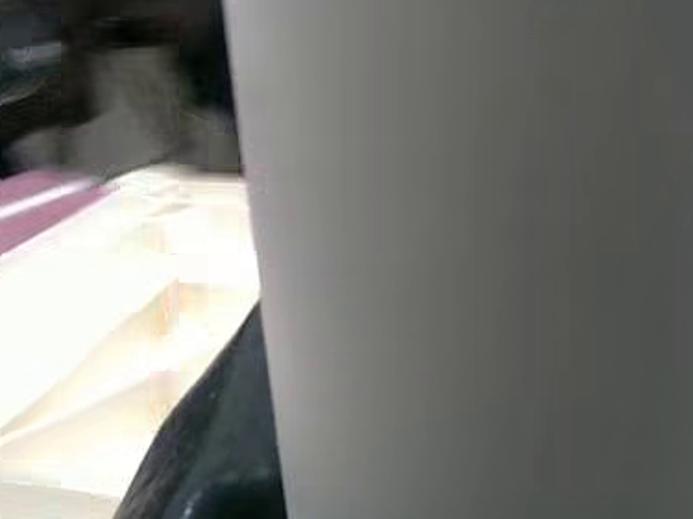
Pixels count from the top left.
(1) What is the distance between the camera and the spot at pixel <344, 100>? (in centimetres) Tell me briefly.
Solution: It's about 4.8 cm away.
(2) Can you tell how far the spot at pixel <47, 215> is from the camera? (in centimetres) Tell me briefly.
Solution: 70.7 cm from the camera.
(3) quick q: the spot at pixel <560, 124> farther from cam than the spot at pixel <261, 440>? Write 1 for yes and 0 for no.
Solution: 0
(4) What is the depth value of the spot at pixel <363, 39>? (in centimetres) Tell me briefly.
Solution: Somewhere near 4.6 cm.
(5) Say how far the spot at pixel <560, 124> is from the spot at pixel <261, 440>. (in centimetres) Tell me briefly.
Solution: It comes to 3.7 cm.
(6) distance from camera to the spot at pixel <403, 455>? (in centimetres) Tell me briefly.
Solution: Depth: 5.6 cm.
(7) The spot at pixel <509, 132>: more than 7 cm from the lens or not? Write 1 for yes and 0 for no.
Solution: 0
